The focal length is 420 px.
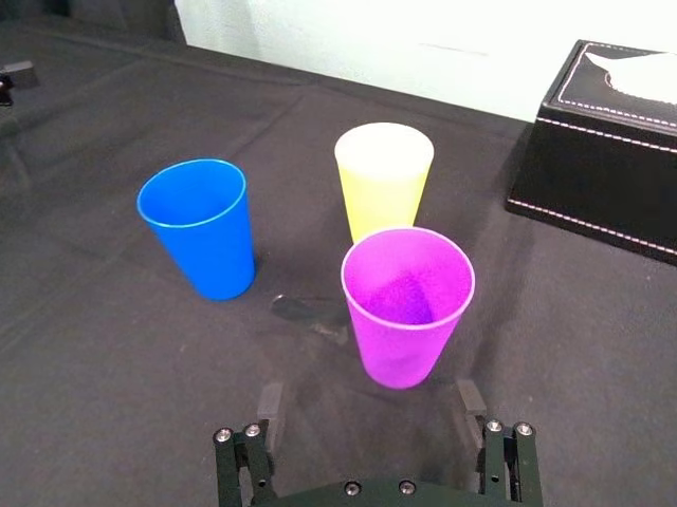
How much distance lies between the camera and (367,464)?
0.219 m

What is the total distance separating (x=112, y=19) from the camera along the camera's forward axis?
0.807m

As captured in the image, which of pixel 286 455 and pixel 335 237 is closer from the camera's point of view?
pixel 286 455

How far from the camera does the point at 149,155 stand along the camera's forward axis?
16.53 inches

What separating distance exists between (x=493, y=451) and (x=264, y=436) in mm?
80

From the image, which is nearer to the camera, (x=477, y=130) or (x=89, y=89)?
(x=477, y=130)

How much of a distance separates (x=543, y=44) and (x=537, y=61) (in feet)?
0.082

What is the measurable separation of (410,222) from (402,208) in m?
0.025

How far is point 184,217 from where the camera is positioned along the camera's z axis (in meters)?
0.286

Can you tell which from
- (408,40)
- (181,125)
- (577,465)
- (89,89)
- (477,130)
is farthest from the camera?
(408,40)

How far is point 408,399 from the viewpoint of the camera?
9.54 inches

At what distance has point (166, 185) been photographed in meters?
0.265

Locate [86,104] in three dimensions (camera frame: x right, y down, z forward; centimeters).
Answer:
(-30.9, -18.9, 49.7)

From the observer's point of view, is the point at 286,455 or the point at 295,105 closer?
the point at 286,455

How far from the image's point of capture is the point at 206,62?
0.561 metres

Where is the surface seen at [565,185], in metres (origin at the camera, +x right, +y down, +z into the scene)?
(0.164, -0.055, 0.305)

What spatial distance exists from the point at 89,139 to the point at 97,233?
160 mm

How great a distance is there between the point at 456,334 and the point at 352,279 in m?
0.094

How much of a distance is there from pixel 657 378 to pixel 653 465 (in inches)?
2.15

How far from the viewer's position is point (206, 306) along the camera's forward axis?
11.49 inches

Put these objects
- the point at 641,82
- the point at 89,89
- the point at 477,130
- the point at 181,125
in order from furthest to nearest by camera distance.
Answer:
the point at 89,89
the point at 181,125
the point at 477,130
the point at 641,82

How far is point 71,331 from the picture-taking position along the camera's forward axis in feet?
0.924

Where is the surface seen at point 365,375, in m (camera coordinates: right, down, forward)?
(0.014, 0.070, 0.254)
